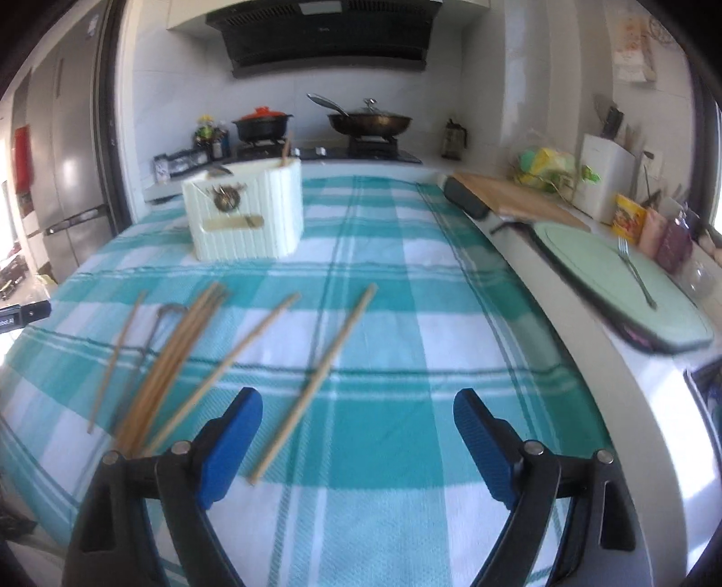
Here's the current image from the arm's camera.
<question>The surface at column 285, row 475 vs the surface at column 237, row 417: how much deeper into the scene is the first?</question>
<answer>2.6 inches.</answer>
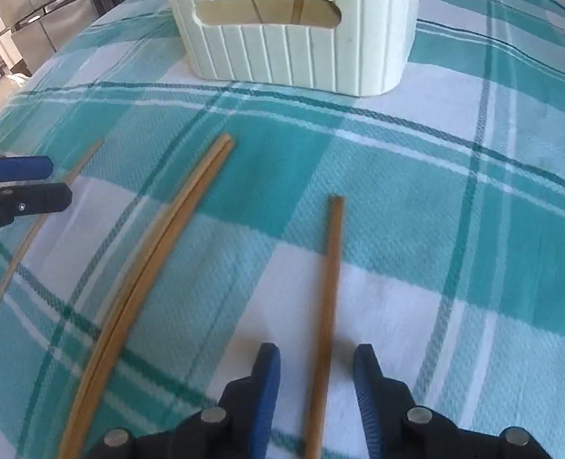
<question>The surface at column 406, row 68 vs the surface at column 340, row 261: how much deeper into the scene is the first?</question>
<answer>2.6 inches.</answer>
